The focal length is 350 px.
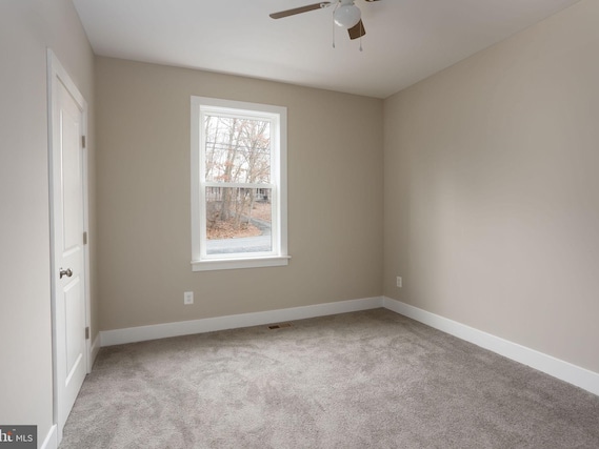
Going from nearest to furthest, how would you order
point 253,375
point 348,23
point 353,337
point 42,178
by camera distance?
point 42,178
point 348,23
point 253,375
point 353,337

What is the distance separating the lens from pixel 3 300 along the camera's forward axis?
1.29 meters

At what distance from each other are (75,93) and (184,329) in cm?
228

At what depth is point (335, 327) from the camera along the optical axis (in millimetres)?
3684

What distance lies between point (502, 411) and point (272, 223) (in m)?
2.68

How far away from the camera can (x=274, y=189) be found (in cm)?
393

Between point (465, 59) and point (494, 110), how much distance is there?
0.65 meters

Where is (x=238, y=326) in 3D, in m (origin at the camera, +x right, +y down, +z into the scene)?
(-0.65, 1.09, 3.68)

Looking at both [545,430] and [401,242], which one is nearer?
[545,430]

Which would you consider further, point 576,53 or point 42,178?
point 576,53

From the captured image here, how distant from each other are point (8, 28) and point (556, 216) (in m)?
3.34

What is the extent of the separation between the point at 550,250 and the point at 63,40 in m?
3.62

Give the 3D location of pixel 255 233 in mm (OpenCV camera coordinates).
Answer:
(-498, 107, 3905)

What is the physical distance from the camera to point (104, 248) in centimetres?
321

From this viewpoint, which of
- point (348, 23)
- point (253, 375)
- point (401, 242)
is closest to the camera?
point (348, 23)

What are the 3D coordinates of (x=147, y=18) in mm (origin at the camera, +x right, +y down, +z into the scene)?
(-1128, -1536, 2580)

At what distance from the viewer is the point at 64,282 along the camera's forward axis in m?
2.10

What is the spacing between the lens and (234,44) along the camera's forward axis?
2.98 m

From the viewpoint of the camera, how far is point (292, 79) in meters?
3.75

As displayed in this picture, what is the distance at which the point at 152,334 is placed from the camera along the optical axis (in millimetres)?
3364

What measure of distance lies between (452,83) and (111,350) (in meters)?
4.09

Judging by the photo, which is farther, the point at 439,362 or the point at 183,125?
the point at 183,125

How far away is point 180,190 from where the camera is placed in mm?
3461
